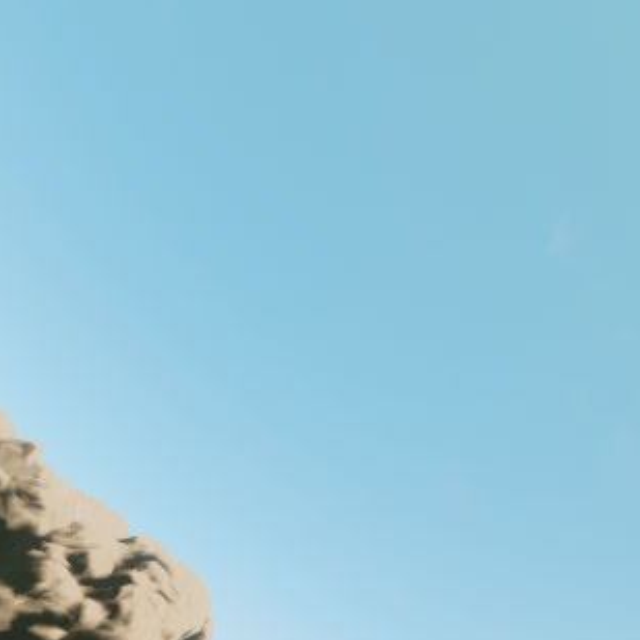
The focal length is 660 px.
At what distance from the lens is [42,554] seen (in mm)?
46889

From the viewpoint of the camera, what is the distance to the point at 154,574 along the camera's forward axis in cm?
5001

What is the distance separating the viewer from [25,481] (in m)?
53.7

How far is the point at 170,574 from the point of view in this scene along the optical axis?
5121 cm

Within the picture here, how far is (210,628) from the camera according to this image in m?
56.0

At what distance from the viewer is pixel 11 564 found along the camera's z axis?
45.5 metres

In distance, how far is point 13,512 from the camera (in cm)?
5042

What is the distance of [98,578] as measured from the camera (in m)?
47.0

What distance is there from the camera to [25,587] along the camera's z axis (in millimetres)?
43489
